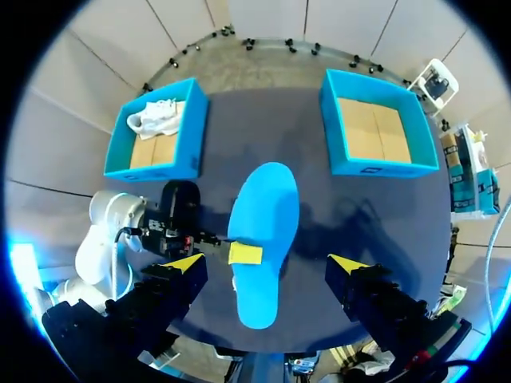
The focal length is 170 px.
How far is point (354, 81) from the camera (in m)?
0.39
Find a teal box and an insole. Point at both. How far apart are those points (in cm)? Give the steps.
Teal box: pixel (196, 111), depth: about 44.3 cm
Insole: pixel (265, 213), depth: about 21.0 cm
Difference in the image plane: about 36.0 cm
Depth difference = 44.3 - 21.0 = 23.3 cm
Distance = sqrt(difference in the image plane^2 + depth difference^2) = sqrt(36.0^2 + 23.3^2) = 42.9 cm
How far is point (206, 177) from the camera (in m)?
0.50
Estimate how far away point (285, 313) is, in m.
0.44
